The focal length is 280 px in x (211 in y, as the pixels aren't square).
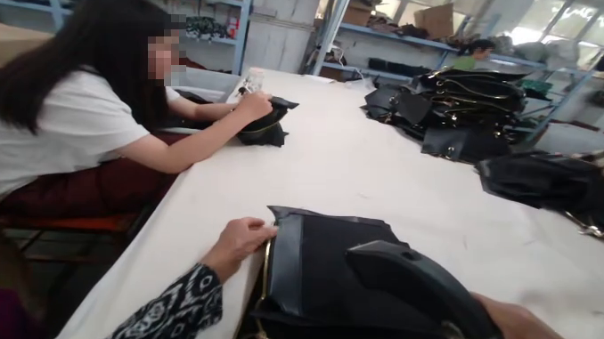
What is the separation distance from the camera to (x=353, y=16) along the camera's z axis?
2891 mm

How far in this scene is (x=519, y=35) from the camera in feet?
12.87

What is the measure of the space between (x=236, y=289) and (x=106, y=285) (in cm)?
16.8

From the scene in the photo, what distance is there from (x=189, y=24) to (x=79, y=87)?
322.5 cm

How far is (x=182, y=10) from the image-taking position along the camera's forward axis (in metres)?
2.88

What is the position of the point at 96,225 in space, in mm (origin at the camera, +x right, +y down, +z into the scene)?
(-633, 223, 861)

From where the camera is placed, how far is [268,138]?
2.587 feet

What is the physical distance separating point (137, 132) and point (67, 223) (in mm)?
513

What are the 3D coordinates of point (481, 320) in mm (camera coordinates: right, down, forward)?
(141, 156, 242)

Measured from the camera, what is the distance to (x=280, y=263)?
39.8 cm

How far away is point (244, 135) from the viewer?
0.77 metres

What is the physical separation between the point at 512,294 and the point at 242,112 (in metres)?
0.67

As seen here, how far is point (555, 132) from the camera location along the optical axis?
3.19 m

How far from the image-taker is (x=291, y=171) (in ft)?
2.29

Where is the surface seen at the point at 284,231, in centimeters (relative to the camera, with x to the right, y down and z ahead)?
(-2.9, 12.5, 45.0)

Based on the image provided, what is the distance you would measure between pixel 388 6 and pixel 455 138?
9.943 feet

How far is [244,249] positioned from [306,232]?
126 millimetres

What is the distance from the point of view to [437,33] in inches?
118.00
